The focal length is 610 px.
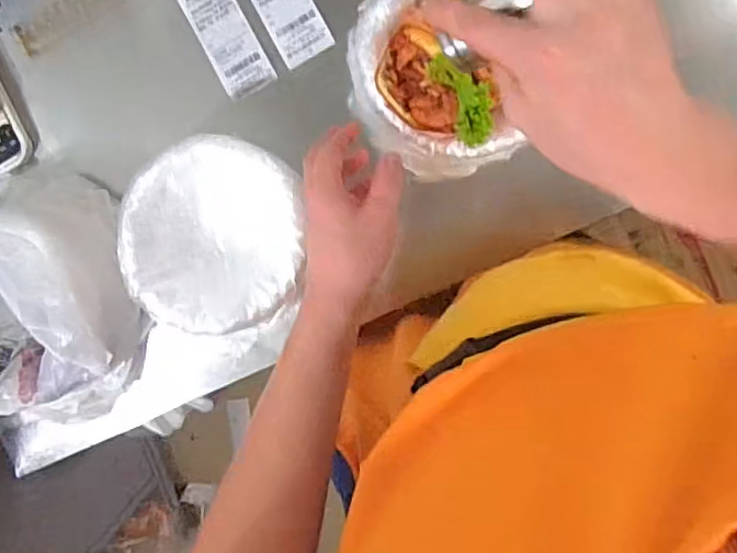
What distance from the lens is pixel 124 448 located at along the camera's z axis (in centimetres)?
125.2

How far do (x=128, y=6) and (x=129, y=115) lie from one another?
0.392 feet

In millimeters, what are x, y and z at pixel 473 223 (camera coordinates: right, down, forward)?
(104, -57, 650)

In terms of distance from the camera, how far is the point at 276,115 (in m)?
0.634

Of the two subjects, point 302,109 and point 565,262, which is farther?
point 302,109

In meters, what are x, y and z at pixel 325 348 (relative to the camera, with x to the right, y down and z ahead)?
(-0.032, 0.048, 0.431)

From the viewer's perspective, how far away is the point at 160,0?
0.615 metres

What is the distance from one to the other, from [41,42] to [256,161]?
0.313m

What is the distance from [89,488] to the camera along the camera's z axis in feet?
3.723

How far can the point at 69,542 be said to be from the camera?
1072 mm

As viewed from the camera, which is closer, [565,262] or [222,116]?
[565,262]

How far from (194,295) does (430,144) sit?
0.249m

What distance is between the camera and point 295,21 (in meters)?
0.603

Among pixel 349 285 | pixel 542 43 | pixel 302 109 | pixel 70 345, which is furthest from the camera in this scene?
pixel 302 109

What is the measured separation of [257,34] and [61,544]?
944 millimetres

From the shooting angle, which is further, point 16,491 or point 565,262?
point 16,491

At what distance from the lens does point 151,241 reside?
0.544m

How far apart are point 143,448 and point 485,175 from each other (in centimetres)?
103.1

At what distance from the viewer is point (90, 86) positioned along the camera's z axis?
2.075 ft

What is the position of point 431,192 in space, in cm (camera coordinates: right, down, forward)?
(6.0, -8.6, 62.5)

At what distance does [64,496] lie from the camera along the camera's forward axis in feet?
3.492

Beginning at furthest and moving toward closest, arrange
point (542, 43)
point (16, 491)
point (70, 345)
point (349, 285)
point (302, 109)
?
point (16, 491)
point (302, 109)
point (70, 345)
point (349, 285)
point (542, 43)

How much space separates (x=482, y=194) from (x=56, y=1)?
49.4 centimetres
